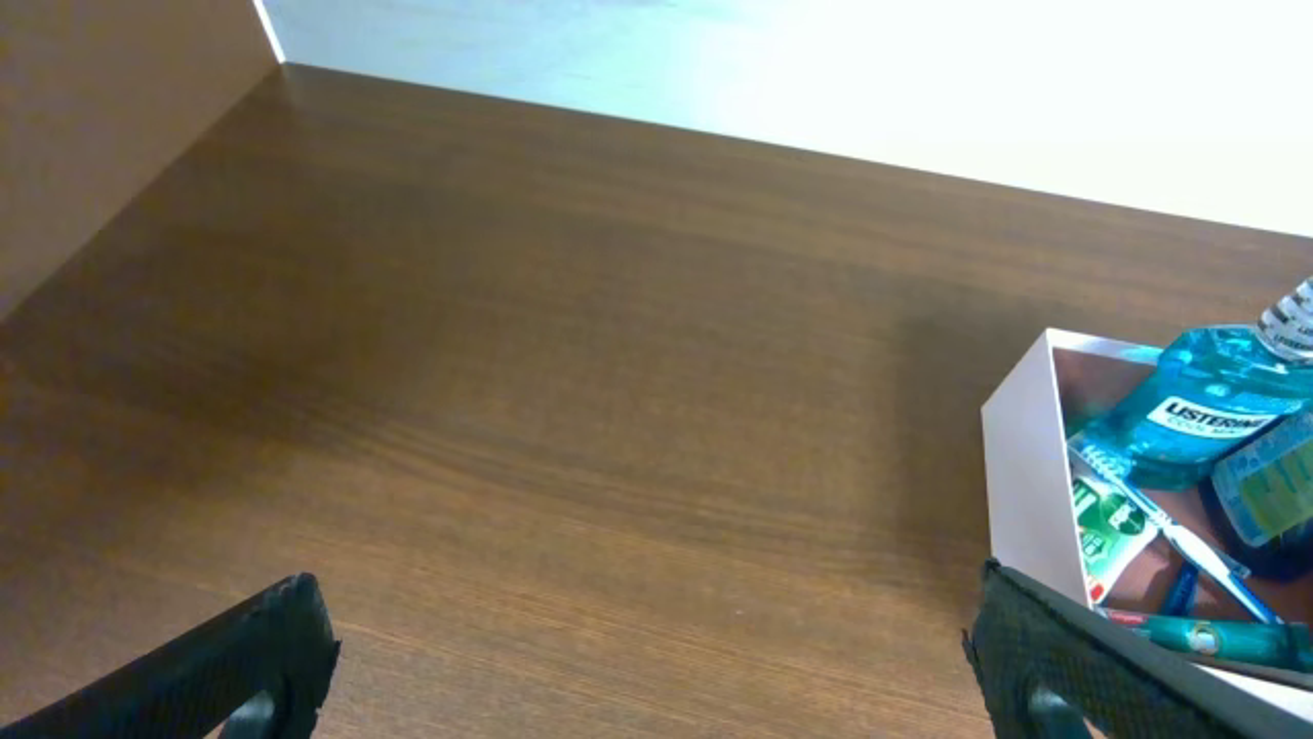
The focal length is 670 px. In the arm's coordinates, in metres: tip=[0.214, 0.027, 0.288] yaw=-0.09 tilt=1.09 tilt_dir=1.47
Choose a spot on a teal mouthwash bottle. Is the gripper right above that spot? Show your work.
Teal mouthwash bottle: at (1227, 382)
Going straight down, the gripper lands: below the image
Error right in the image ≈ 0.309 m
Error up in the image ≈ 0.176 m
Image right, in the arm's axes = (cos(yaw), sin(yaw)) = (cos(-0.09), sin(-0.09)) = (0.996, -0.090)
Image up, in the arm's axes = (-sin(yaw), cos(yaw)) = (0.090, 0.996)
Move = error right × image right + error up × image up = 0.309 × (0.996, -0.090) + 0.176 × (0.090, 0.996) = (0.324, 0.147) m
New position = tip + move = (0.214, 0.027) + (0.324, 0.147) = (0.538, 0.174) m
Distance to move = √(0.324² + 0.147²) = 0.356 m
Lined up (within 0.02 m)? 0.356 ≥ 0.02, so no
